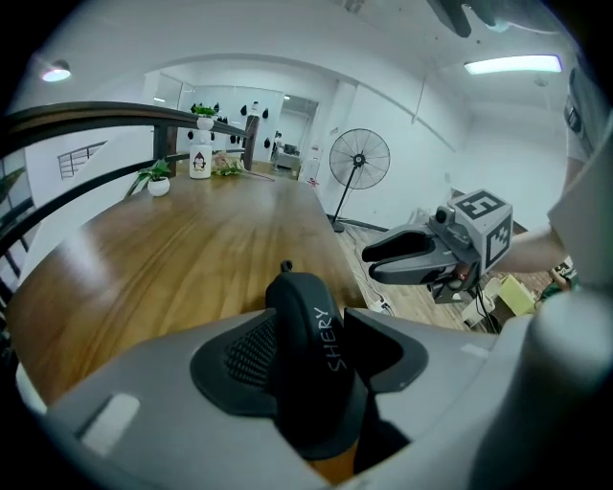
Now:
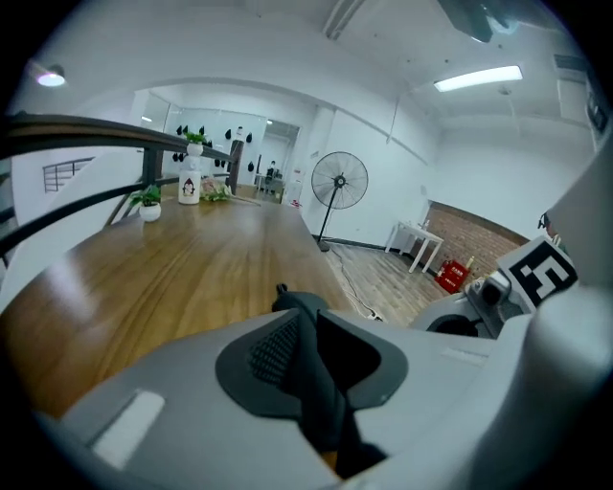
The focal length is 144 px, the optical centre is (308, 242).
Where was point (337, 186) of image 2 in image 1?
[356, 164]
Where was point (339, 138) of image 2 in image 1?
[360, 114]
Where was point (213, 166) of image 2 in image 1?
[228, 142]
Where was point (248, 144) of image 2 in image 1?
[264, 119]
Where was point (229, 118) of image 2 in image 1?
[244, 94]
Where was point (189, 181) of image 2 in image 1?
[199, 155]
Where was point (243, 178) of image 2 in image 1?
[259, 154]
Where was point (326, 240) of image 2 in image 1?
[341, 221]
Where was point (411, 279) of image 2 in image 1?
hidden
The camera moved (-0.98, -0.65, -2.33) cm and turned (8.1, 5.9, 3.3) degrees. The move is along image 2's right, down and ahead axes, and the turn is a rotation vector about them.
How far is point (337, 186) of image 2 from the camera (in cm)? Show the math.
In image 1: (356, 164)
Lens distortion: too large to triangulate
Estimated depth ≈ 191.3 cm
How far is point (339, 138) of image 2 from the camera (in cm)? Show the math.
In image 1: (360, 114)
Lens distortion: too large to triangulate
Estimated depth ≈ 187.7 cm
